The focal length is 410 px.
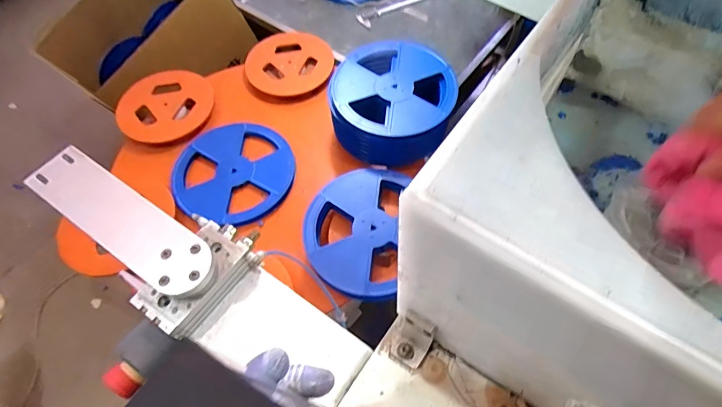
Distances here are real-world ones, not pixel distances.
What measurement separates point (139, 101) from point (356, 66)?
2.049ft

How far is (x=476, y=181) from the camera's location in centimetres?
24.7

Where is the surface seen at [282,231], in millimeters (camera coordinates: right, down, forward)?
(-204, 75, 1097)

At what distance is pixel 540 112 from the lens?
26.9cm

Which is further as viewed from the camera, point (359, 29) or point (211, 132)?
point (359, 29)

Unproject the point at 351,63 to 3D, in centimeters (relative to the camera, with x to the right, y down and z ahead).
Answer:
(-2.2, -36.2, 107.7)

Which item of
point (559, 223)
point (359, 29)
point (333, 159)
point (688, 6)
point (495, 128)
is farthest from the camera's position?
point (359, 29)

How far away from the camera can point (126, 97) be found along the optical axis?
126.0 cm

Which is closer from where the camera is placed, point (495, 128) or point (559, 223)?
point (559, 223)

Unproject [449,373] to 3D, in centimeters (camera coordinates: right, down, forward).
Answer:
(9.6, 18.3, 43.3)

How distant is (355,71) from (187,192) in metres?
0.55

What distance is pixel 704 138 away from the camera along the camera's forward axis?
31.7 cm

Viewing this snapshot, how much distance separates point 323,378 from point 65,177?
0.46 metres

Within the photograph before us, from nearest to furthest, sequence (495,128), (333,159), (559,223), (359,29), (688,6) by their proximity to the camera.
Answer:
(559,223), (495,128), (688,6), (333,159), (359,29)

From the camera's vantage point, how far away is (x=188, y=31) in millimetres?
1387

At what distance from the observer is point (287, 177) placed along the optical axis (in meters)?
1.13

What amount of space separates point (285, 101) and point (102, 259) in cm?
64.3

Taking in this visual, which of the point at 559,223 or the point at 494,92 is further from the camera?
the point at 494,92

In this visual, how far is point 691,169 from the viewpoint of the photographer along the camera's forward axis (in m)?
0.33

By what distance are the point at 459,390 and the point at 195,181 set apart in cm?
95.9

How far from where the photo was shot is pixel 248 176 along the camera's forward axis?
1127mm

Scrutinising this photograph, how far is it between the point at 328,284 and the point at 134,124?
0.72 m

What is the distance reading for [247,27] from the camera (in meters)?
1.54
